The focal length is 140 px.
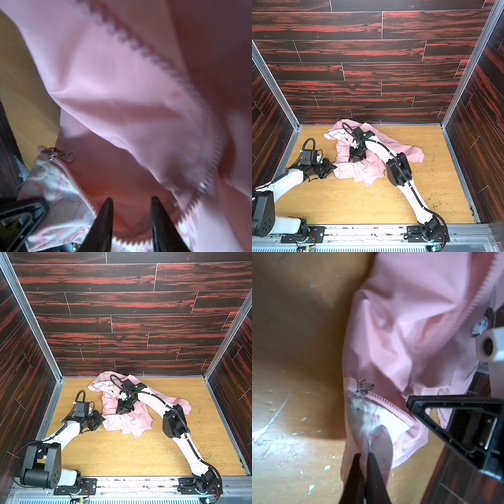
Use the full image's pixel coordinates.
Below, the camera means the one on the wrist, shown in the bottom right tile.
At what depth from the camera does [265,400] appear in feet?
0.34

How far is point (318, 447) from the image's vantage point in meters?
0.15

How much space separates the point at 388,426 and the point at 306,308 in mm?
118

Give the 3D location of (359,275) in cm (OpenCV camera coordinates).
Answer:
(-1.8, -8.9, 13.4)

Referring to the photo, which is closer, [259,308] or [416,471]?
[259,308]

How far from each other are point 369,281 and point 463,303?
3.74 inches

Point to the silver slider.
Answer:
(364,388)

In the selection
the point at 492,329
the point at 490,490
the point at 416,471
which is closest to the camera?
the point at 492,329

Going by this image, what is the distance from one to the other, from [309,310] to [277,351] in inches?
1.53

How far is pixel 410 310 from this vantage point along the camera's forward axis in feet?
0.44

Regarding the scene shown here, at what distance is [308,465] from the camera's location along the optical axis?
149mm

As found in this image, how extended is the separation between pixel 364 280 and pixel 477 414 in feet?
0.55

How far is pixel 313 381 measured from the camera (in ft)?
0.42

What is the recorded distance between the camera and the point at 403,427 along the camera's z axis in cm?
15.0

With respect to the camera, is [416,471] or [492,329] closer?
[492,329]

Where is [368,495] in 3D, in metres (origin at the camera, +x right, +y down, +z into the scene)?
(-0.005, 0.050, 0.064)

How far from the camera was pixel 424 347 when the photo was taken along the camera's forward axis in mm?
174

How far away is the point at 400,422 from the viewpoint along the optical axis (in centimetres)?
14.4
